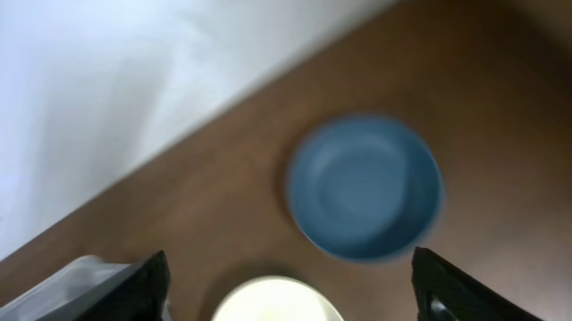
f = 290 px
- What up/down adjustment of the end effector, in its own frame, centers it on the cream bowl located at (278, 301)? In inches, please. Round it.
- Go 11 inches down.
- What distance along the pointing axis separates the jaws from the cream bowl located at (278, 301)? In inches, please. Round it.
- The cream bowl located at (278, 301): 9 inches.
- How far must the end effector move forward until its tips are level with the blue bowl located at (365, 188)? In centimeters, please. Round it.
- 30 centimeters from the fingertips.
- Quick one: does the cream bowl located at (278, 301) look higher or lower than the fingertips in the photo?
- In the photo, the cream bowl located at (278, 301) appears lower than the fingertips.
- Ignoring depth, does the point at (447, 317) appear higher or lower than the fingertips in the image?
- The point at (447, 317) is lower in the image.
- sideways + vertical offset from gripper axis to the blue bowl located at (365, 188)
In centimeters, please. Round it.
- Move the gripper 12 centimeters right and 14 centimeters down.
